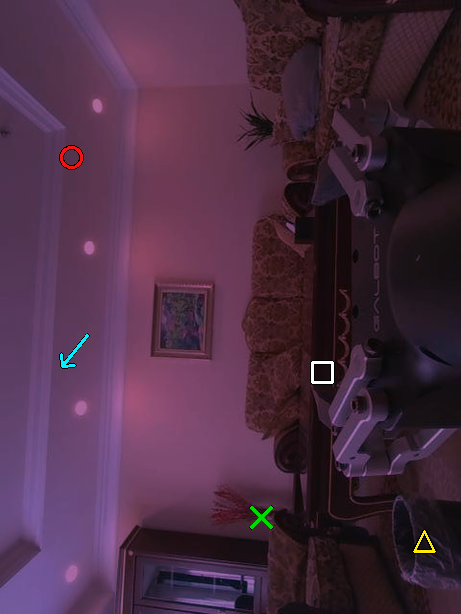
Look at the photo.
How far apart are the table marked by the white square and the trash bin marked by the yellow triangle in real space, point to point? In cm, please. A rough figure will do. 80
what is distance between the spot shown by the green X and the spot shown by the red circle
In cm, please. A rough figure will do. 380
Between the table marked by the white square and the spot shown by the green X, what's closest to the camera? table marked by the white square
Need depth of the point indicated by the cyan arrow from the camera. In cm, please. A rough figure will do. 330
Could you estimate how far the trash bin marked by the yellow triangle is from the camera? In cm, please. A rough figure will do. 105
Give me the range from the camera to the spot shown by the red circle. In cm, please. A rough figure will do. 332
